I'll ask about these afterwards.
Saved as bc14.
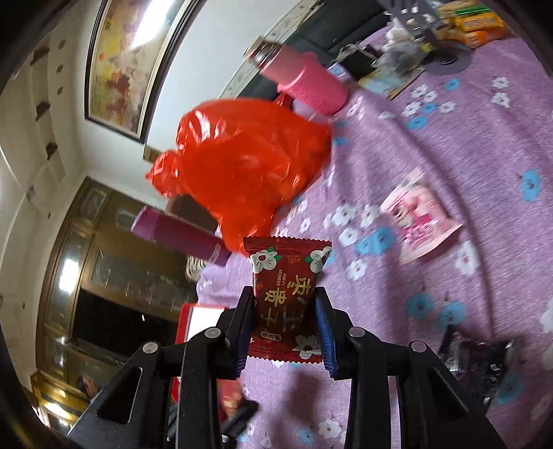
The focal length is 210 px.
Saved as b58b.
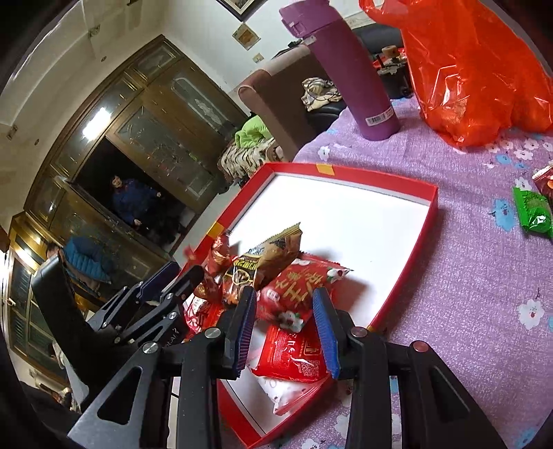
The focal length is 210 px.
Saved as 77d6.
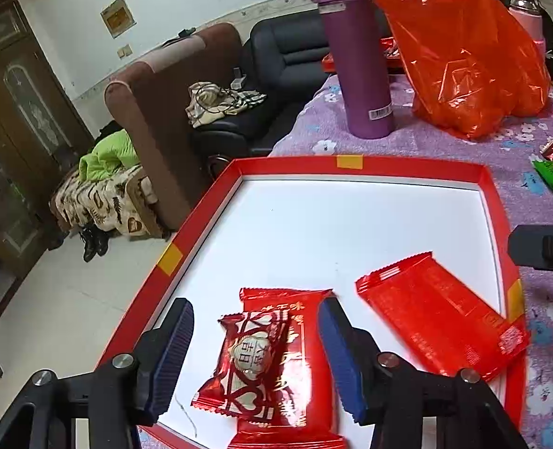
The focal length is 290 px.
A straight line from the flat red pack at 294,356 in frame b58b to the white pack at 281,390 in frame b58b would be 1.4 in long.
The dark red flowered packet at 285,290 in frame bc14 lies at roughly 4.4 in from the camera.
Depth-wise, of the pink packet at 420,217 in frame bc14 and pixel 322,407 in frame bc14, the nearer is the pink packet at 420,217 in frame bc14.
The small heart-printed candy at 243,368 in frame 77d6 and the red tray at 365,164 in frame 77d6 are 8.1 in apart.
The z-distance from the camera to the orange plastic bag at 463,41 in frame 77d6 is 9.6 in.
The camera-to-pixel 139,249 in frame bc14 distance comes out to 108.4 in.
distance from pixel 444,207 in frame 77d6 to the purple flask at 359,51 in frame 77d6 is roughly 7.4 in
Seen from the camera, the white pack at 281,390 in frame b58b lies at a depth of 5.1 in.
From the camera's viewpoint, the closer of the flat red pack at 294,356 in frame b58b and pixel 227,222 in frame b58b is the flat red pack at 294,356 in frame b58b.
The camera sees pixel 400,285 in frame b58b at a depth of 5.3 in.
